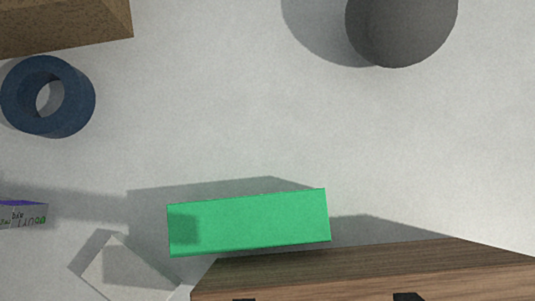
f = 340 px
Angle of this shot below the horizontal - 83 deg
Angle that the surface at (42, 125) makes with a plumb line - 90 deg
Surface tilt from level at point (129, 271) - 0 deg
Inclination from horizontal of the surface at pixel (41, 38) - 90 deg
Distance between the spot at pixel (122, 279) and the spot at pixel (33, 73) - 15.0 cm
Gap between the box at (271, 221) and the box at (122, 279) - 1.8 cm
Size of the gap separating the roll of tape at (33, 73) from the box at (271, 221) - 8.9 cm
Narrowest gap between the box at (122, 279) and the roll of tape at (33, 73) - 7.8 cm
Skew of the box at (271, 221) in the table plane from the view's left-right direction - 6 deg
